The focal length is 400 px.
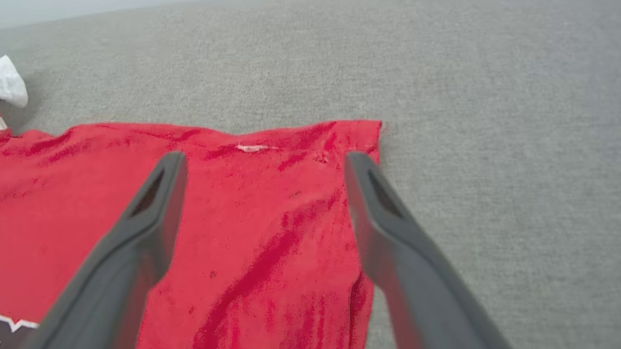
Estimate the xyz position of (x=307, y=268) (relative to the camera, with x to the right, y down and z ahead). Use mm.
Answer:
(-2, 46, 205)

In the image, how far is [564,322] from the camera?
0.19 m

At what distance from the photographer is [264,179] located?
9.42 inches

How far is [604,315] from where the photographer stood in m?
0.19

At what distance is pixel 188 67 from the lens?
332 millimetres

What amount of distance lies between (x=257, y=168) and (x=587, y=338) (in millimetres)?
174

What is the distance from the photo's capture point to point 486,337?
69 millimetres

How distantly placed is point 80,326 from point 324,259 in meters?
0.15

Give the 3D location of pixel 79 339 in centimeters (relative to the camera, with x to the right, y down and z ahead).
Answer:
(-3.6, 2.6, 6.0)

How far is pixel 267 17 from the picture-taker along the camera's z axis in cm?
38.1

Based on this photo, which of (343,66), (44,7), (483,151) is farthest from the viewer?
(44,7)

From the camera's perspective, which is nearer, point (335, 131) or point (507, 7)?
point (335, 131)

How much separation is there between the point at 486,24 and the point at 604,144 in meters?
0.14

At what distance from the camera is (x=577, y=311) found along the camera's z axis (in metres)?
0.19

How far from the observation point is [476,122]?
0.844 ft

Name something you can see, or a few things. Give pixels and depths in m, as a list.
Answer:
- garment (247, 235): 0.219 m

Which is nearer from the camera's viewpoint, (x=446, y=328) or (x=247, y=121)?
(x=446, y=328)
